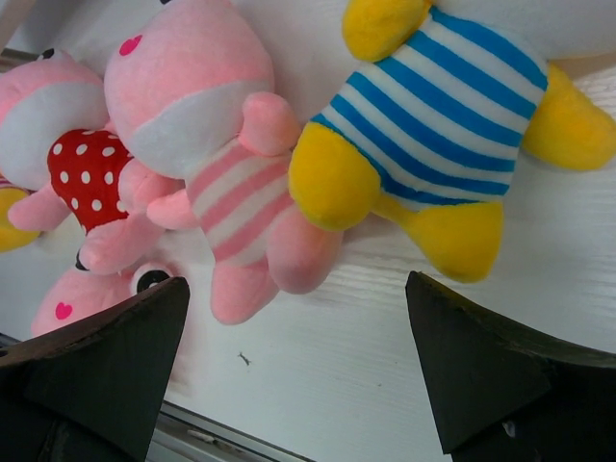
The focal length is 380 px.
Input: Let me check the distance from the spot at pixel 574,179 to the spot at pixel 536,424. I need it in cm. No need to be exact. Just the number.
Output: 15
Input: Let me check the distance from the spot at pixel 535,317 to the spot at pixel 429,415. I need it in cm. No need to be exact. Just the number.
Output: 9
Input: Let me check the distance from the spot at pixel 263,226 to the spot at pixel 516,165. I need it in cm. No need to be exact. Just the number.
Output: 13
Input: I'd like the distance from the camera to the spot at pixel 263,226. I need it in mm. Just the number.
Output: 192
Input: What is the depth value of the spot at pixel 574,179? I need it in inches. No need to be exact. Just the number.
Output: 7
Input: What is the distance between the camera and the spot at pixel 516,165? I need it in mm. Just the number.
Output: 186
